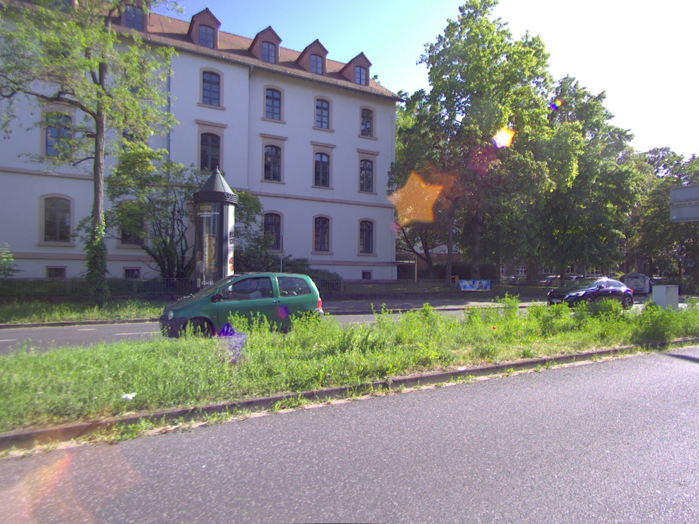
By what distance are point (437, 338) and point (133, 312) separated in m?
11.2

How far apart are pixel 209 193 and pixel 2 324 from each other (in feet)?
24.4

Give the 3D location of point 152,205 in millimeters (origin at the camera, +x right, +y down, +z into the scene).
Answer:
(-9362, -2604, 20224)

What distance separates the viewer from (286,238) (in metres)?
27.4

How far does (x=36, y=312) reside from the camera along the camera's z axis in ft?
42.9

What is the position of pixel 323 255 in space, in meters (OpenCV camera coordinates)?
(-1.76, -0.42, 28.69)

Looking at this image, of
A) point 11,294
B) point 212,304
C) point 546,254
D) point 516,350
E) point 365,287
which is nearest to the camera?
point 516,350

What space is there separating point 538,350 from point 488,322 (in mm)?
1508

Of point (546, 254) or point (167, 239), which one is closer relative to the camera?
point (167, 239)

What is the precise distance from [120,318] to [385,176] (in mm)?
21506

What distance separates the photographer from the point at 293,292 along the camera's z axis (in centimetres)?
928

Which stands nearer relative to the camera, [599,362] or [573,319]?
[599,362]

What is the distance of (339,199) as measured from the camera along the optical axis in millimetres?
29245

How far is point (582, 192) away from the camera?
3084cm

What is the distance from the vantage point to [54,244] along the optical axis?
2142 cm

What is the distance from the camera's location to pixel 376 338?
256 inches

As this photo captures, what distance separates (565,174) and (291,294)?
23.8 m

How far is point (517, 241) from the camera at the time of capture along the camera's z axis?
98.6 ft

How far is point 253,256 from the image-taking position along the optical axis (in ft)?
86.2

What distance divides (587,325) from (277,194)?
21902 millimetres

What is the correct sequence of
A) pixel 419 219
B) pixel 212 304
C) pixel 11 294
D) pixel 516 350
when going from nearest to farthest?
pixel 516 350 → pixel 212 304 → pixel 11 294 → pixel 419 219

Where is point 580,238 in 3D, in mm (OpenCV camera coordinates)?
(16644, -1641, 31403)

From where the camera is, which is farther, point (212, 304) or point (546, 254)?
point (546, 254)
